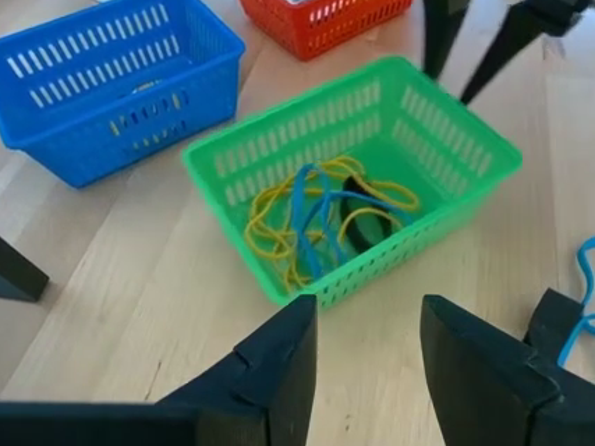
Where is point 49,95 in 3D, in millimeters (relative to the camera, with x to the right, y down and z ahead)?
(-185, -95, 351)

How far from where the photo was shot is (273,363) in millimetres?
70

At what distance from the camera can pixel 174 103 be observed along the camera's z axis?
0.977ft

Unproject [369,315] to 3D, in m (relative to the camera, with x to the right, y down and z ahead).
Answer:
(0.040, 0.051, 0.244)

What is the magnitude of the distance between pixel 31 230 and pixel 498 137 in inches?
11.27

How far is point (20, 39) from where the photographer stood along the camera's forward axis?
323 millimetres

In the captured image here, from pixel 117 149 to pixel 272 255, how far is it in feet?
0.419

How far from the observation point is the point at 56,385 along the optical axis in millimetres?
234

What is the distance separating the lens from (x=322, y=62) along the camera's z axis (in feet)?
1.245

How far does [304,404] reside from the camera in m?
0.083

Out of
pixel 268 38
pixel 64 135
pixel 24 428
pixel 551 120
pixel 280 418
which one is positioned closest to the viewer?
pixel 24 428

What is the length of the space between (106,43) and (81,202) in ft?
0.428

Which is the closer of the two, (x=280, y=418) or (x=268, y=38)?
(x=280, y=418)

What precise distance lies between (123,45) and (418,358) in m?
0.313

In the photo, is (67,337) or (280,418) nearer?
(280,418)

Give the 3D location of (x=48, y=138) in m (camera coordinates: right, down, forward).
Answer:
(-0.140, -0.047, 0.263)

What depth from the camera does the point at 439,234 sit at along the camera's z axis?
0.256m

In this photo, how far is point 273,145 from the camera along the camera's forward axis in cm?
27.2

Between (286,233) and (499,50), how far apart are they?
15.7cm

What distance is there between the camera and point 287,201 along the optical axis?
28.6cm

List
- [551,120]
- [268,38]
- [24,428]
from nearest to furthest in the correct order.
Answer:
[24,428]
[551,120]
[268,38]

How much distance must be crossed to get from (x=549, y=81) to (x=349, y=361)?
0.279m

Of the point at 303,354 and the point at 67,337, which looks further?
the point at 67,337
